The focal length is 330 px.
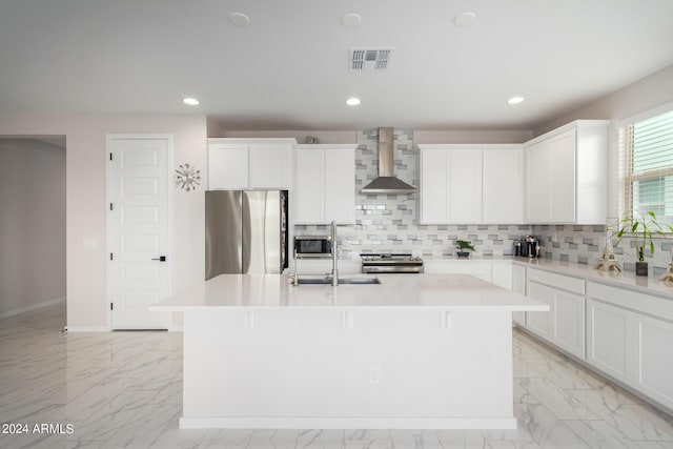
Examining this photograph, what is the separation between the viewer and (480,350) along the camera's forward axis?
7.08ft

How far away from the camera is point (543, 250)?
180 inches

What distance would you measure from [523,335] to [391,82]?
3295mm

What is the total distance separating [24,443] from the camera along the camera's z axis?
2074mm

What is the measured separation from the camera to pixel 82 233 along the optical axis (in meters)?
4.19

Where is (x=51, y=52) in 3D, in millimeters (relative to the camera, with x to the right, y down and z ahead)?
(-2215, -1338, 2592)

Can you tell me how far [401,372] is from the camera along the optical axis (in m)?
2.16

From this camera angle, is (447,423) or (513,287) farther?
(513,287)

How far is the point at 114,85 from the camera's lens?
127 inches

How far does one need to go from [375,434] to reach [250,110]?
3482 mm

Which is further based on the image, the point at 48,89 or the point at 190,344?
the point at 48,89

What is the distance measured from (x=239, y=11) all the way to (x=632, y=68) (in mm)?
3248

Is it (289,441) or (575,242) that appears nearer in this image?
(289,441)

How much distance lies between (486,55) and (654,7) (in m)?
0.96

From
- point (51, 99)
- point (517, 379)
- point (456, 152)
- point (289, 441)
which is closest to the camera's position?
point (289, 441)

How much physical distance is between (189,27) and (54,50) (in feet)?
4.03

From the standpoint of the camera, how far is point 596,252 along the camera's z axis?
11.8 feet

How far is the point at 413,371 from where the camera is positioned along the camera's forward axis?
2.16 m

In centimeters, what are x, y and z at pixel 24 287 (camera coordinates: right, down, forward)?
(-488, 99, 522)

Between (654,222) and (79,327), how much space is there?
20.2 ft

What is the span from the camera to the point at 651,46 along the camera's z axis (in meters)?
2.51

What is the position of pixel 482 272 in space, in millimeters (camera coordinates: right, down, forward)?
(1848, 614, 4238)

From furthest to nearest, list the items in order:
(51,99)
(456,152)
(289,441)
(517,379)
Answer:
(456,152) → (51,99) → (517,379) → (289,441)
